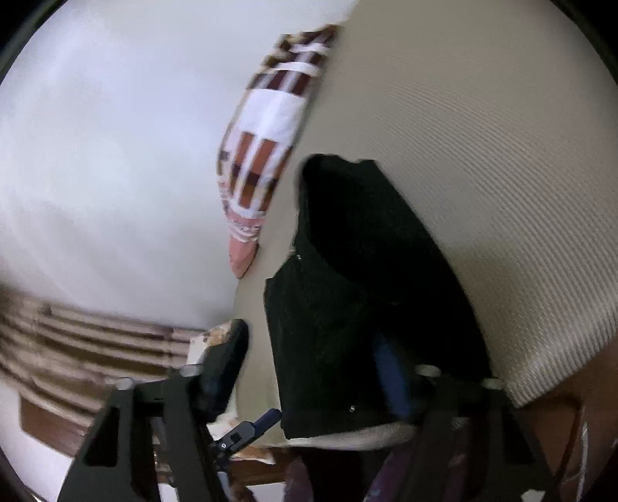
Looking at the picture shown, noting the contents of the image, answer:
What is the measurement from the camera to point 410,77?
0.510ft

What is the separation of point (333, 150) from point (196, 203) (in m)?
0.593

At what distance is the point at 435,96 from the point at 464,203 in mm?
97

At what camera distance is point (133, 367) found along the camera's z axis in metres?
0.939

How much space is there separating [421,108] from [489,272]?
0.141 meters

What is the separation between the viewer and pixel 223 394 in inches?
2.79

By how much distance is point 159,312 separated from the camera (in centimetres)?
110.5

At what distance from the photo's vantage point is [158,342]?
43.73 inches

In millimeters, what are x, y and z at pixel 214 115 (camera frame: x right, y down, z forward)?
(-248, -394, 524)

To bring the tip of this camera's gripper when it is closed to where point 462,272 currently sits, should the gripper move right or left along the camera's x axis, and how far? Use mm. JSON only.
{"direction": "right", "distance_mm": 92}

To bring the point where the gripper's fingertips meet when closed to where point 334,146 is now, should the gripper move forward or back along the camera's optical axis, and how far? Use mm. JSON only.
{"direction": "forward", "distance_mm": 156}

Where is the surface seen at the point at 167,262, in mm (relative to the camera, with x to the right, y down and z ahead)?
(-575, 13, 871)

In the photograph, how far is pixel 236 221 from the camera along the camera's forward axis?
0.553m

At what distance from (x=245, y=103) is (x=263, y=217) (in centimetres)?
29.0

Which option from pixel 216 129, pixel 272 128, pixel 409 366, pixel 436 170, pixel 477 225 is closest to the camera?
pixel 409 366

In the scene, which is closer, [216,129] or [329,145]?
[329,145]

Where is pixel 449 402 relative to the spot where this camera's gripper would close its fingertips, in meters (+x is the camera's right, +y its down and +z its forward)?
(0.043, 0.007, -0.076)

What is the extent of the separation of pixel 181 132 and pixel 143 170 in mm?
180

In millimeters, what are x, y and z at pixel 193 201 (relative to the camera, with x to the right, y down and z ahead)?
(-373, -194, 712)

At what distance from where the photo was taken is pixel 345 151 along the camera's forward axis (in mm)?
258

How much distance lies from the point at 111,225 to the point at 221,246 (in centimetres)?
46.6

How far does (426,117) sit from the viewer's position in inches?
5.72

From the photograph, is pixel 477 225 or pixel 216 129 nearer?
pixel 477 225

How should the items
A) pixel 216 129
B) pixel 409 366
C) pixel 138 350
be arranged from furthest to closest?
pixel 138 350 → pixel 216 129 → pixel 409 366

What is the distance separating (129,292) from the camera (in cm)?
93.8

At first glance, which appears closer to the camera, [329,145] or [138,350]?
[329,145]

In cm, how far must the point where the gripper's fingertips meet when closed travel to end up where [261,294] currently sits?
42.5
